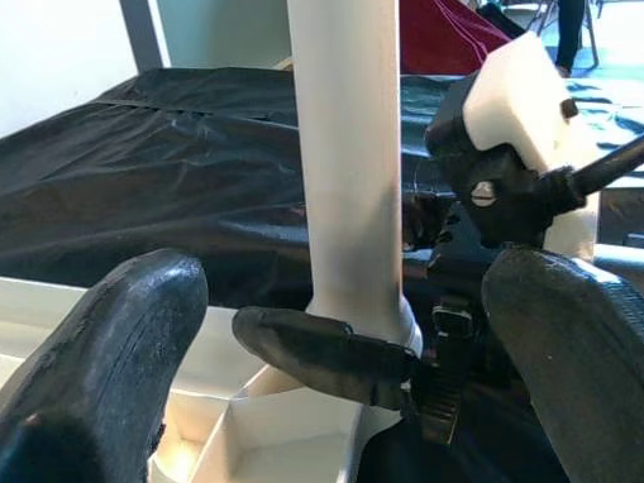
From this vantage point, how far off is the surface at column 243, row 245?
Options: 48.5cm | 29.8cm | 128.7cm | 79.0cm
29.8cm
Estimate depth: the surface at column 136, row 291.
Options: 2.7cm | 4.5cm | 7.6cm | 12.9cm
7.6cm
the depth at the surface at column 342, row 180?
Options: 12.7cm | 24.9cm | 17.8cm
17.8cm
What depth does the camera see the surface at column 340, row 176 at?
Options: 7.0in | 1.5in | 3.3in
7.0in
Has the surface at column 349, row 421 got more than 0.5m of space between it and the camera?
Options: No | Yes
No
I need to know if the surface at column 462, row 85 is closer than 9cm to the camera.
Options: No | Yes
No
